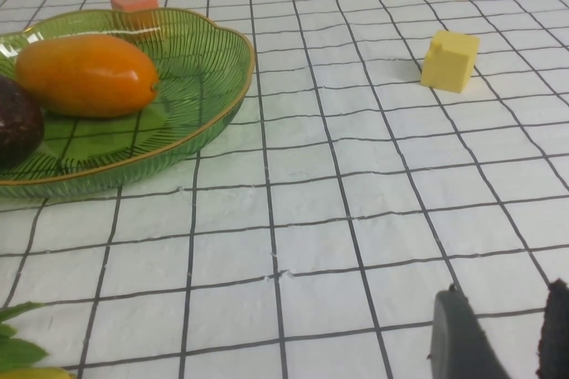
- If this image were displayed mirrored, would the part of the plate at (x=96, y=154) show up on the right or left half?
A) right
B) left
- A) right
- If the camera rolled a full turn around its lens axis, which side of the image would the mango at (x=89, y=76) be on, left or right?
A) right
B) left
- B) left
